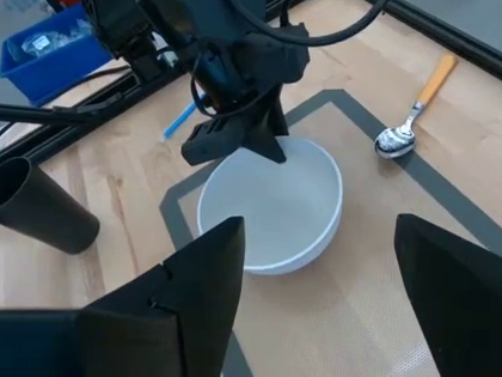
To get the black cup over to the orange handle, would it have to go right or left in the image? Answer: Right.
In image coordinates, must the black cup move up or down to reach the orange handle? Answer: Up.
